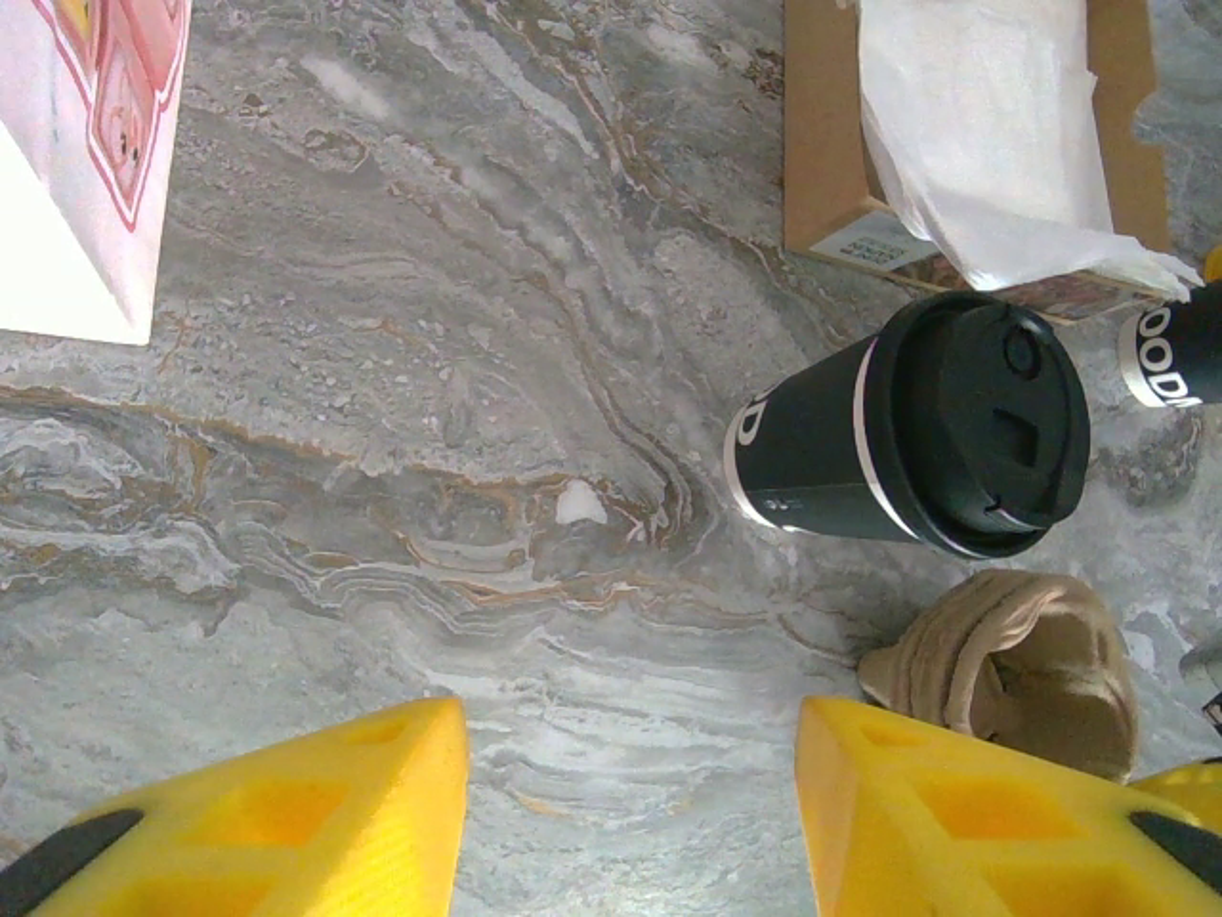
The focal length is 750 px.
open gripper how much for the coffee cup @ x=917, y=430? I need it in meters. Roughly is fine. 0.08 meters
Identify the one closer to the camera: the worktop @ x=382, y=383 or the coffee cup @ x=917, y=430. the coffee cup
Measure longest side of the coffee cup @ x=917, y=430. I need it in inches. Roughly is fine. 5 inches
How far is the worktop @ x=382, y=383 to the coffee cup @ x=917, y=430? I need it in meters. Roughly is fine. 0.18 meters
